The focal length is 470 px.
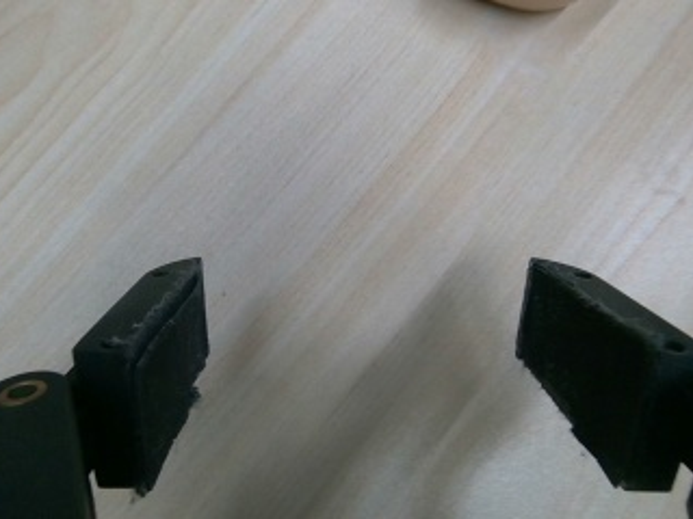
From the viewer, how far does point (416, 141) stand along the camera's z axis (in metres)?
0.131

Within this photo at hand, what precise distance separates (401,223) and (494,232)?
0.082 feet

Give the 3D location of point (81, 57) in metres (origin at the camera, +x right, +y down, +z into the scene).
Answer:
(-0.077, -0.059, 0.132)

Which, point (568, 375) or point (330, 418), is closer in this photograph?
point (568, 375)

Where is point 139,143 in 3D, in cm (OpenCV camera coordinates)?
(-5.8, -3.2, 12.8)

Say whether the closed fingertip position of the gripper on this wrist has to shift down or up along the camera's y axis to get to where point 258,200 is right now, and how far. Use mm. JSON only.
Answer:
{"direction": "up", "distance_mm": 24}

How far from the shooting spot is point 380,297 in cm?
12.4

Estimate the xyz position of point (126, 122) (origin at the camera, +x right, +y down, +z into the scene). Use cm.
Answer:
(-6.2, -3.9, 12.9)

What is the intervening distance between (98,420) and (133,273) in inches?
2.52

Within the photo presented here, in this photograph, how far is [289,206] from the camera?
127mm

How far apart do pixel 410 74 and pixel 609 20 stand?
2.39 inches

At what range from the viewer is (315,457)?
0.117 meters

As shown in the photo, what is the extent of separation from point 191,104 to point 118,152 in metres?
0.024

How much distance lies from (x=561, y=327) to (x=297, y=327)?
63 mm

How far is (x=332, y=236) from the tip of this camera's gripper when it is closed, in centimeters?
2.0

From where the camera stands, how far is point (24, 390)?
6.4 centimetres

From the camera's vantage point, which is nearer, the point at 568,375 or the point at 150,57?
the point at 568,375

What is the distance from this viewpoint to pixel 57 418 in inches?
2.26

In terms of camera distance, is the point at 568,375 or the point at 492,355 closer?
the point at 568,375

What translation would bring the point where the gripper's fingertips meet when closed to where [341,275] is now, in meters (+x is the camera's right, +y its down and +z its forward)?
(-0.005, -0.003, 0.010)

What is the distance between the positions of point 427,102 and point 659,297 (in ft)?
0.264

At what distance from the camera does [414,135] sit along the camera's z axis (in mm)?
131

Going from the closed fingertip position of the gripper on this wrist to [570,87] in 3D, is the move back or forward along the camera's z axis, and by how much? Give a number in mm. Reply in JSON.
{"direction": "forward", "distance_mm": 21}

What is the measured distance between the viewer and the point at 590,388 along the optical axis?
79 mm

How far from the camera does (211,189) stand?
12.7cm
